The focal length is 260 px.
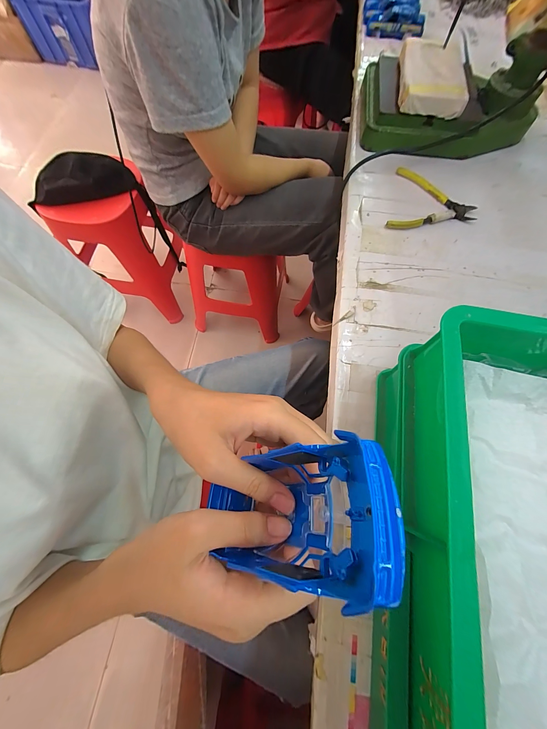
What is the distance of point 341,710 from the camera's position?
0.776 feet

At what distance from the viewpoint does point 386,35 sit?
2.143 ft

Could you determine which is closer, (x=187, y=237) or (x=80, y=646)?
(x=187, y=237)

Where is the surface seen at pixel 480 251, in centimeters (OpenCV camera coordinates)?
(33.0, -18.0, 42.0)

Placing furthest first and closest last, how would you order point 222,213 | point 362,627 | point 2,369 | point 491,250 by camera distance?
point 222,213
point 491,250
point 362,627
point 2,369

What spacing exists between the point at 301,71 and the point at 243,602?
4.492 feet

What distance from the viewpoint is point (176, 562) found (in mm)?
136

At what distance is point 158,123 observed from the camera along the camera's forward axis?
16.30 inches

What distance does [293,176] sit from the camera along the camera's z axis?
1.982 feet

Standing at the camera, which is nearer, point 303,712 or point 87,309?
point 87,309

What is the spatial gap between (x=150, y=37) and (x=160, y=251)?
2.419 ft

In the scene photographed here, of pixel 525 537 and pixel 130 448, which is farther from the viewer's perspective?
pixel 130 448

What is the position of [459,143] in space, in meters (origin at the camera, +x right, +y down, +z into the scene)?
(0.333, -0.395, 0.471)

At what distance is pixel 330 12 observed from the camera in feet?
2.819

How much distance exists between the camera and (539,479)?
189mm

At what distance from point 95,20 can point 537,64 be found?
0.700 meters

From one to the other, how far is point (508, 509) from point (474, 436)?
0.158 feet

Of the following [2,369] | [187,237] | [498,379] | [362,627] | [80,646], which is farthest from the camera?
[80,646]

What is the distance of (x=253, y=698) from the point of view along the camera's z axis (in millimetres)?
676

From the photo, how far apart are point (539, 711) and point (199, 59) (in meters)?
0.678

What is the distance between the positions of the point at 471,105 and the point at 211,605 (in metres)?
0.797

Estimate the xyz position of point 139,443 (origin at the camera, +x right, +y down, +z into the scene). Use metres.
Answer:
(-0.150, 0.088, 0.294)

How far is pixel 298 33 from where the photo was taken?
2.780 feet
